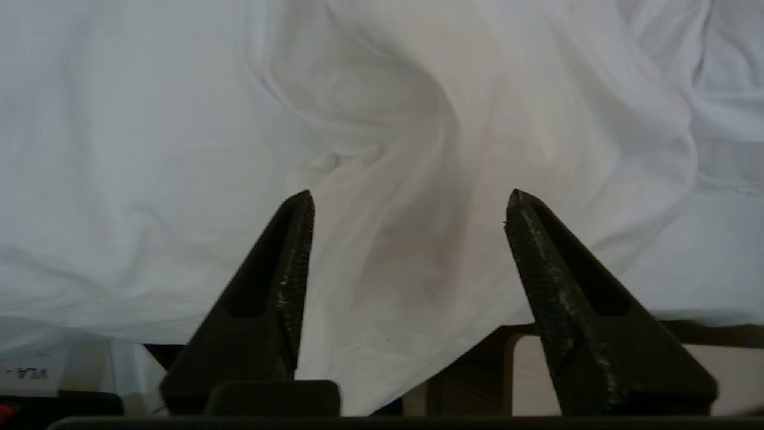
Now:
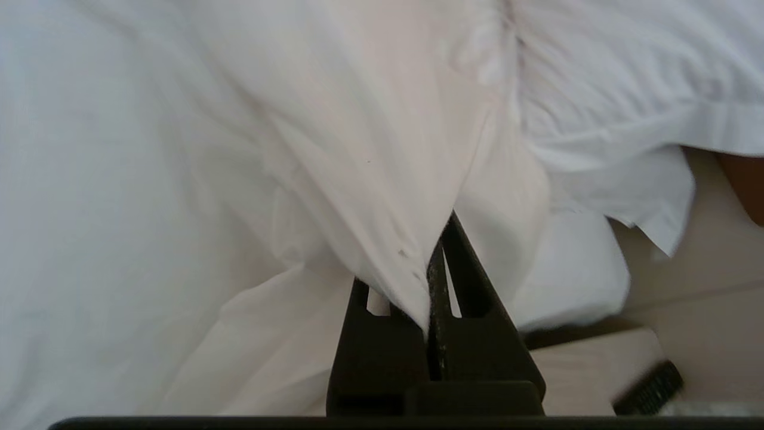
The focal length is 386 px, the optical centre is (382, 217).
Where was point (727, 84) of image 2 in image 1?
out of view
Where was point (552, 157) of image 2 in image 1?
[728, 119]
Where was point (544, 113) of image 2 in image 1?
[735, 55]
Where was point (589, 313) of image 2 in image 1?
[720, 316]
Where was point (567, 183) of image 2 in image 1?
[740, 155]
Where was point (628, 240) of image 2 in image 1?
out of view
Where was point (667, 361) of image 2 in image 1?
out of view
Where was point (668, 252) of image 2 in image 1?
out of view
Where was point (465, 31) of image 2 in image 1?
out of view
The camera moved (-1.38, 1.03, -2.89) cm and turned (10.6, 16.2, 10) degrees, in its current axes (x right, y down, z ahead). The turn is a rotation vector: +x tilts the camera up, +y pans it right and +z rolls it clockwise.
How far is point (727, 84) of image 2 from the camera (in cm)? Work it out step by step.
Same point in image 1: out of view, so can't triangulate
Depth ~ 38.0 cm
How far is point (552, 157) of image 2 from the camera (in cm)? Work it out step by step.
Same point in image 1: (728, 119)
Lens distortion: small
With the camera's turn undone = (728, 119) rotated by (-10.6, -16.2, -10) degrees = (549, 164)
Parallax in y = 164 - 157 = 7 px, too small to triangulate
Depth ~ 43.4 cm
